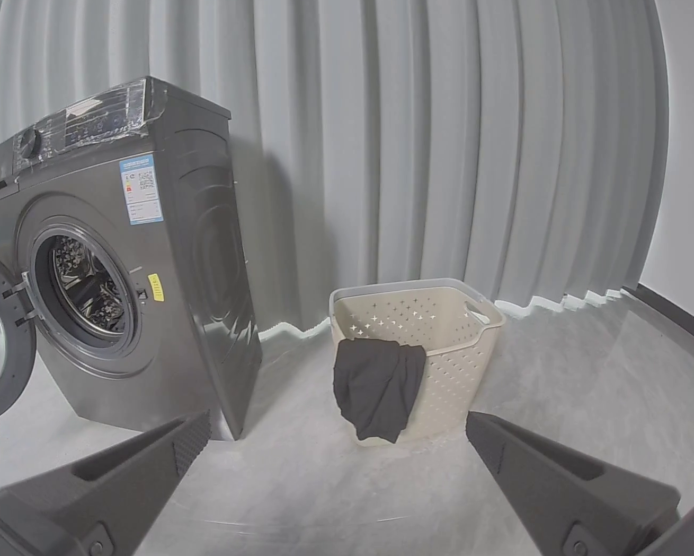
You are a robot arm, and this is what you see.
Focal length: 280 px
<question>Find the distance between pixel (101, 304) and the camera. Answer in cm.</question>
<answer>71.9 cm or so.</answer>
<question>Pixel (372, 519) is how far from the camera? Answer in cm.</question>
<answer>It's 47.7 cm away.</answer>
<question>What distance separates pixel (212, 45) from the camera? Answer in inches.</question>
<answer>26.2 in from the camera.</answer>
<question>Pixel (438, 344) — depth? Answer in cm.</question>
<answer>The camera is 83.1 cm from pixel (438, 344).</answer>
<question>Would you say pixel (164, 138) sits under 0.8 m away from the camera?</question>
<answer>Yes</answer>
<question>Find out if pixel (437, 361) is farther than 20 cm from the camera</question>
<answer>Yes</answer>
